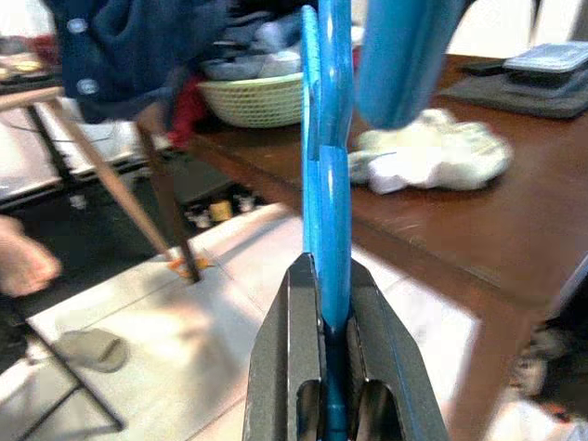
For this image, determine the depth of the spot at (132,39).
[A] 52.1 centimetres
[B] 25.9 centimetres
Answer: [A] 52.1 centimetres
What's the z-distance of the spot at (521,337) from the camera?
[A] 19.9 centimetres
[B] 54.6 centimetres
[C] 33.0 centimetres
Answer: [C] 33.0 centimetres
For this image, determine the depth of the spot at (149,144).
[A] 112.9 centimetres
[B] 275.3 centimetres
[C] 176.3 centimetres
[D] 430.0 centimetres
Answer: [A] 112.9 centimetres
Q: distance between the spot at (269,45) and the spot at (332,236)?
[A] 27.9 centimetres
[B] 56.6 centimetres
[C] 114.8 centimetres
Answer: [B] 56.6 centimetres
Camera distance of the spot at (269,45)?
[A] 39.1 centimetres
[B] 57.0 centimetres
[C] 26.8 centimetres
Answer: [B] 57.0 centimetres
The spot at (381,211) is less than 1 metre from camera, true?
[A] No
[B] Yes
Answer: [B] Yes
